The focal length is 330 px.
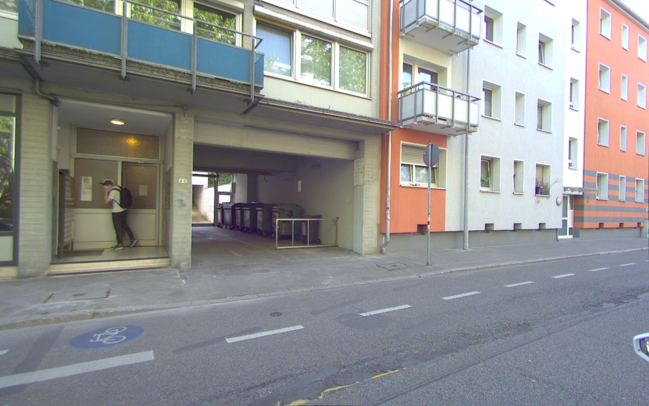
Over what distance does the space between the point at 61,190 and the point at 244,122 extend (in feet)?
13.9

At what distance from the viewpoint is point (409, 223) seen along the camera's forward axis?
10.8 m

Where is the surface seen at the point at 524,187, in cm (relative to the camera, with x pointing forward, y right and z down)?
(1418, 840, -75)

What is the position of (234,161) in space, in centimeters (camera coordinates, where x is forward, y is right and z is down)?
(1322, -369, -167)

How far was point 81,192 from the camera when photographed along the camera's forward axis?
28.1 feet

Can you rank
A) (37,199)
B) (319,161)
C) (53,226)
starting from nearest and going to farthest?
(37,199) < (53,226) < (319,161)

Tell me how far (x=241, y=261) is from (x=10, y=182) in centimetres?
462

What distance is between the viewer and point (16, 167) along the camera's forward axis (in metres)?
6.05

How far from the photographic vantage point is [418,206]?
11.0m

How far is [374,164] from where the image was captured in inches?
404

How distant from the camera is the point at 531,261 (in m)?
9.94

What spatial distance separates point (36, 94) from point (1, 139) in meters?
4.15

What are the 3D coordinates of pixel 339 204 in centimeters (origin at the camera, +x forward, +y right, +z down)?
(1142, 43, -2)

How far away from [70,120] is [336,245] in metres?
8.11

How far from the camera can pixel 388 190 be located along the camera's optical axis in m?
10.3

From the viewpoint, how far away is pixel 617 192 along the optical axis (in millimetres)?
19324

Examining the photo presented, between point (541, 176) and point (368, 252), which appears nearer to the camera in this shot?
point (368, 252)

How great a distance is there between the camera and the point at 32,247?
6195 millimetres

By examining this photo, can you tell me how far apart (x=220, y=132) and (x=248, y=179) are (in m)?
10.9

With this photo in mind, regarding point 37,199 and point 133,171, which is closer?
point 37,199

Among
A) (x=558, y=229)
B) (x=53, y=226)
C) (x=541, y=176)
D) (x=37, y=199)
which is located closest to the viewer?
(x=37, y=199)

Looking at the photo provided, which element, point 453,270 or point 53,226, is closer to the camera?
point 53,226

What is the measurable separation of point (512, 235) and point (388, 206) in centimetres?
716
